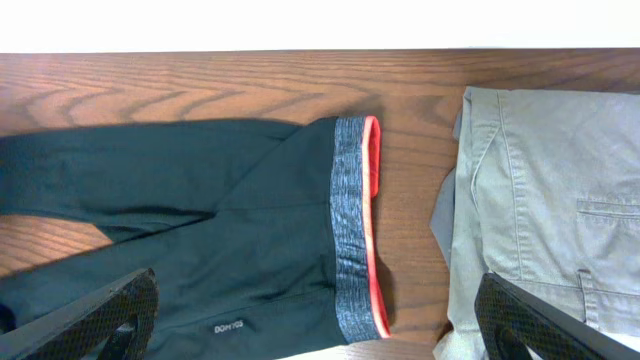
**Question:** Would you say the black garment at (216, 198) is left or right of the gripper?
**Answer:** Left, I think.

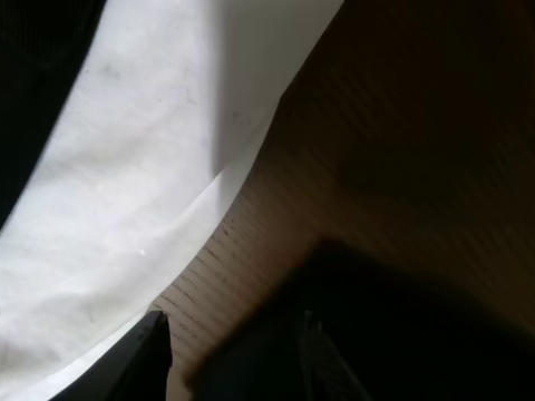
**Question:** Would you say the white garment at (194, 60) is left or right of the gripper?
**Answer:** Left, I think.

